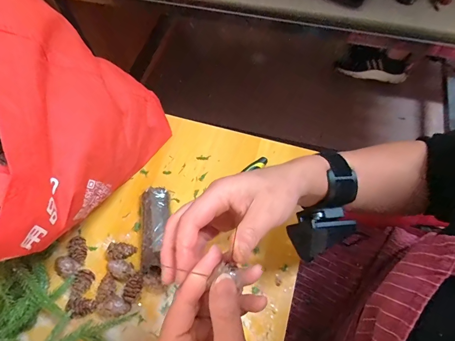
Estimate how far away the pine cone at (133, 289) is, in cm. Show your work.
Endpoints: (140, 273), (126, 301)
Actual size ≈ 3.8 cm
Apparent size = sqrt((140 - 126)^2 + (301 - 273)^2) = 31 px
Focal length ≈ 300 px
Depth = focal length * actual size / apparent size = 300 * 3.8 / 31 = 36.8 cm
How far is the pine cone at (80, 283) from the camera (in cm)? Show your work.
Endpoints: (88, 269), (70, 298)
Actual size ≈ 4.2 cm
Apparent size = sqrt((88 - 70)^2 + (298 - 269)^2) = 34 px
Depth = focal length * actual size / apparent size = 300 * 4.2 / 34 = 37.1 cm
